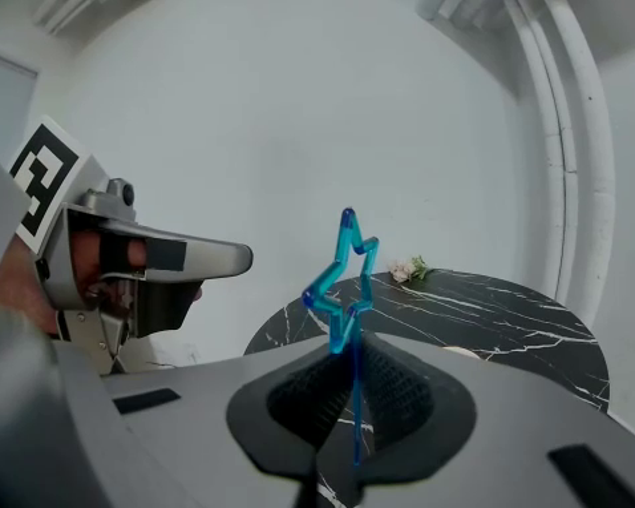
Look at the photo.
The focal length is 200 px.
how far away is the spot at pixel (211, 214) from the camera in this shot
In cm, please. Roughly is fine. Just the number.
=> 85
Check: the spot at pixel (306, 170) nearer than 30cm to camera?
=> no
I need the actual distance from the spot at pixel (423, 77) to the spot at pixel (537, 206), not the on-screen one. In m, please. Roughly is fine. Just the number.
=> 0.89
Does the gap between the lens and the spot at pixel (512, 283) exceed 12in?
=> yes
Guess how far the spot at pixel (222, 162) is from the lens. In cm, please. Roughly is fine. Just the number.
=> 80
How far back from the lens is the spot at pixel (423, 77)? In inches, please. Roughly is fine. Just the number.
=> 25
